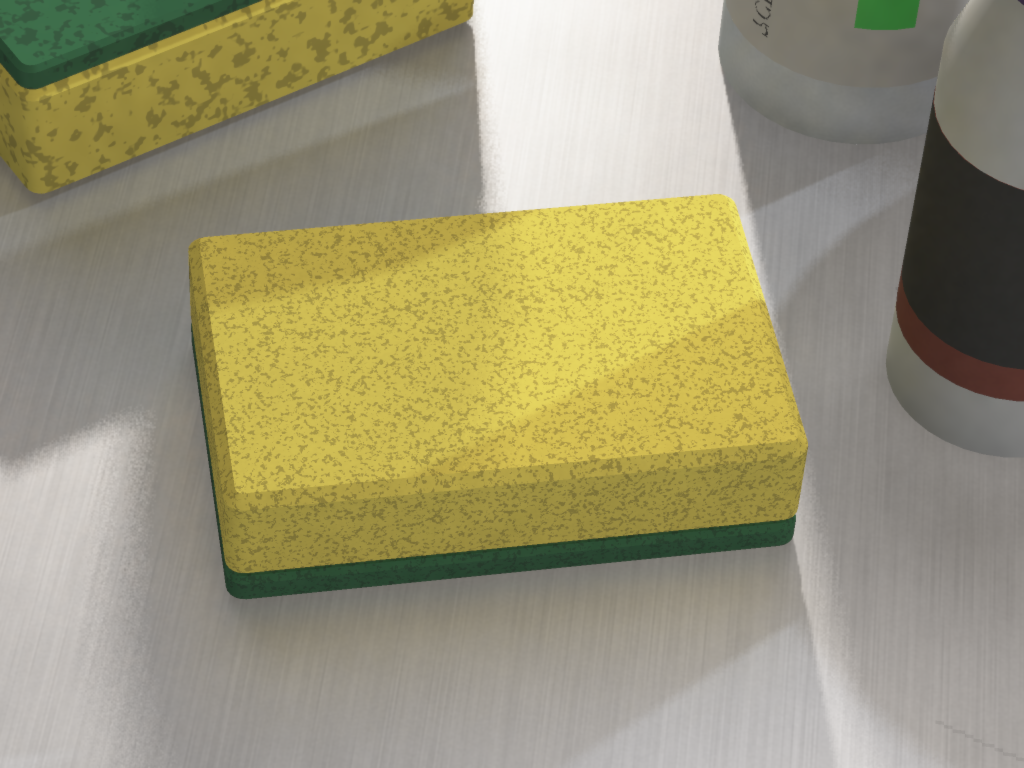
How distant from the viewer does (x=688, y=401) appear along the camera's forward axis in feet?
1.86

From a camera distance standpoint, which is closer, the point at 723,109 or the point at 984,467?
the point at 984,467

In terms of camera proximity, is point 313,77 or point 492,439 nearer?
point 492,439

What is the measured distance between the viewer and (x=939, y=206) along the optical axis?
0.57 metres

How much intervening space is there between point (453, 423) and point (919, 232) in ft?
0.29

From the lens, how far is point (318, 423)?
1.840ft

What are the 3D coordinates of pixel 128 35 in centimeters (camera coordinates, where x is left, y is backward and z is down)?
(7.1, -61.6, -6.5)

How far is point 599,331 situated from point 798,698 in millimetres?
73

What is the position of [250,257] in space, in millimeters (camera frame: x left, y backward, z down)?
(46, -587, -22)

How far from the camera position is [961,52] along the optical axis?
0.55 meters

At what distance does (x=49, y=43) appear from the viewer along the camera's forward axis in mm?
612

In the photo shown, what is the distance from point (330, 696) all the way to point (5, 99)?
0.461 feet

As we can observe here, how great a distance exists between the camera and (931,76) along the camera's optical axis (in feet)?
2.11

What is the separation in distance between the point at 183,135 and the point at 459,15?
0.210 feet

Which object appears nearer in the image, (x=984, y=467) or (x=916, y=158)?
(x=984, y=467)

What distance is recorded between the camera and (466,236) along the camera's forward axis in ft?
1.95

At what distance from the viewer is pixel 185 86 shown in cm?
63.4
